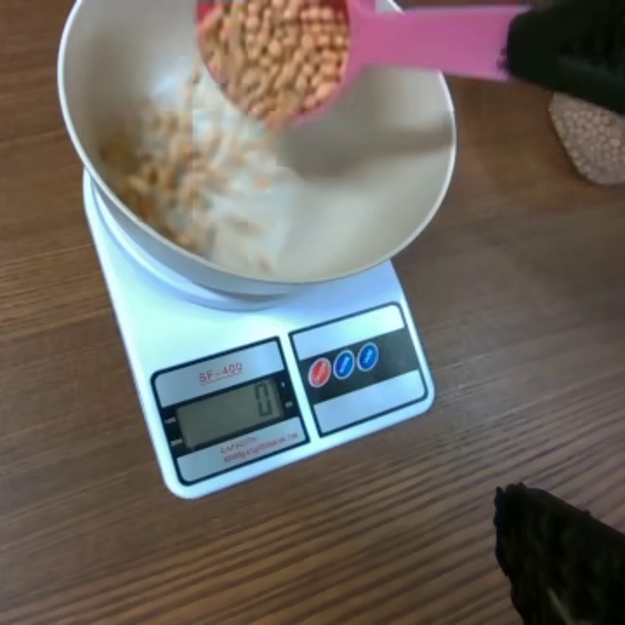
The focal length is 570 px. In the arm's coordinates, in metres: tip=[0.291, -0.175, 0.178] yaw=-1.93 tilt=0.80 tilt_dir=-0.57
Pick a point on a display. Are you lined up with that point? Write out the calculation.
Display: pixel (226, 414)
Going straight down, the gripper lands at: (166, 503)
Offset right in the picture ≈ 0.025 m
Offset up in the picture ≈ 0.041 m
Picture right, in the arm's axes = (cos(yaw), sin(yaw)) = (cos(-1.93), sin(-1.93)) = (-0.352, -0.936)
Picture up, in the arm's axes = (-sin(yaw), cos(yaw)) = (0.936, -0.352)
Move = offset right × picture right + offset up × picture up = 0.025 × (-0.352, -0.936) + 0.041 × (0.936, -0.352) = (0.030, -0.038) m
Target = tip + move = (0.291, -0.175) + (0.030, -0.038) = (0.321, -0.213) m
Distance to move = √(0.030² + (-0.038)²) = 0.048 m
Lined up (within 0.02 m)? 0.048 ≥ 0.02, so no
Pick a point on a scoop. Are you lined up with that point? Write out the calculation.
Scoop: pixel (447, 40)
Going straight down, the gripper lands at: (166, 503)
Offset right in the picture ≈ 0.071 m
Offset up in the picture ≈ 0.144 m
Picture right, in the arm's axes = (cos(yaw), sin(yaw)) = (cos(-1.93), sin(-1.93)) = (-0.352, -0.936)
Picture up, in the arm's axes = (-sin(yaw), cos(yaw)) = (0.936, -0.352)
Move = offset right × picture right + offset up × picture up = 0.071 × (-0.352, -0.936) + 0.144 × (0.936, -0.352) = (0.110, -0.117) m
Target = tip + move = (0.291, -0.175) + (0.110, -0.117) = (0.401, -0.292) m
Distance to move = √(0.110² + (-0.117)²) = 0.161 m
Lined up (within 0.02 m)? 0.161 ≥ 0.02, so no
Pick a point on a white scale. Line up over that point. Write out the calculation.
White scale: pixel (273, 381)
Going straight down, the gripper lands at: (166, 503)
Offset right in the picture ≈ 0.048 m
Offset up in the picture ≈ 0.059 m
Picture right, in the arm's axes = (cos(yaw), sin(yaw)) = (cos(-1.93), sin(-1.93)) = (-0.352, -0.936)
Picture up, in the arm's axes = (-sin(yaw), cos(yaw)) = (0.936, -0.352)
Move = offset right × picture right + offset up × picture up = 0.048 × (-0.352, -0.936) + 0.059 × (0.936, -0.352) = (0.038, -0.066) m
Target = tip + move = (0.291, -0.175) + (0.038, -0.066) = (0.329, -0.241) m
Distance to move = √(0.038² + (-0.066)²) = 0.076 m
Lined up before moving (within 0.02 m)? 0.076 ≥ 0.02, so no
